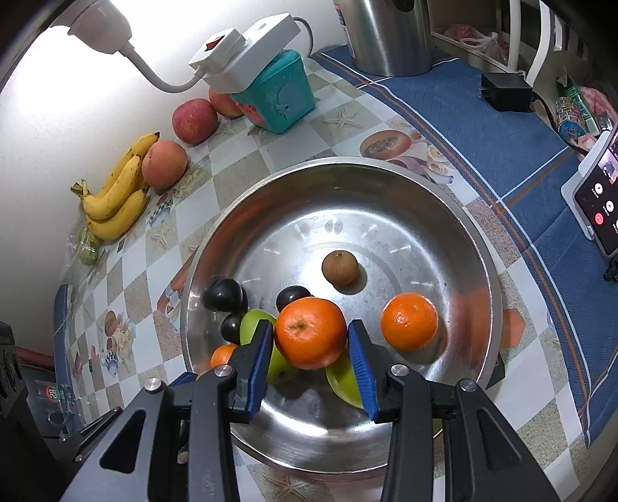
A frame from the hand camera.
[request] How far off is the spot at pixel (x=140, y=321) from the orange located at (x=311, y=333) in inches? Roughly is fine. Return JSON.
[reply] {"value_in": 10}
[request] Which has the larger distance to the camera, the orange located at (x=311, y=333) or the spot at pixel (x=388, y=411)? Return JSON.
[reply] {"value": "orange located at (x=311, y=333)"}
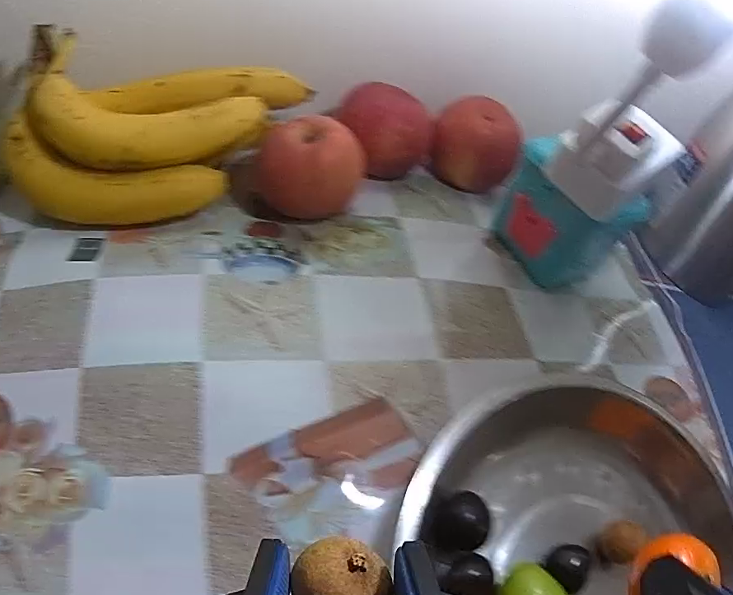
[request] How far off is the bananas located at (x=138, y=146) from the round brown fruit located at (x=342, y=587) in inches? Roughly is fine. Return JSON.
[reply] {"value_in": 11}
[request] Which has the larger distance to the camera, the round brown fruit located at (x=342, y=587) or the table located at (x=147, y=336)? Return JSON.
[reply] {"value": "table"}
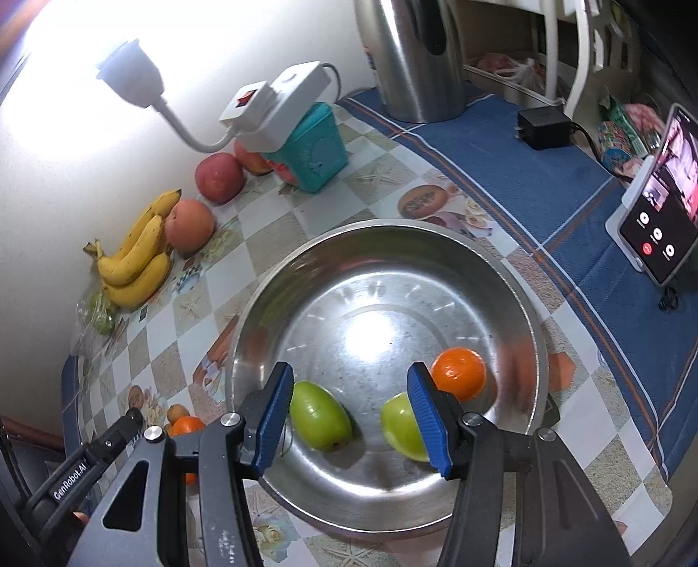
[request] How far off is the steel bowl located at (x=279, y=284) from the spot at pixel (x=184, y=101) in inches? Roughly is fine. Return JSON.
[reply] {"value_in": 14}
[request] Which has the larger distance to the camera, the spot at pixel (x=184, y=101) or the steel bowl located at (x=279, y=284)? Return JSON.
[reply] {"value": "spot at pixel (x=184, y=101)"}
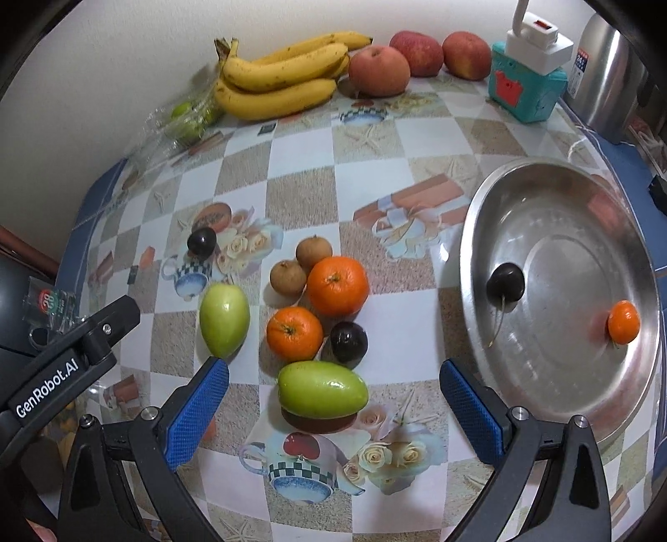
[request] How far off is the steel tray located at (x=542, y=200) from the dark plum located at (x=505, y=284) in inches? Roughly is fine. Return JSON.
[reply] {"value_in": 4}
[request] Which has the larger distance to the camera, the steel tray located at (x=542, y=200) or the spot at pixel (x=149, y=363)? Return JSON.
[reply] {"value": "spot at pixel (x=149, y=363)"}
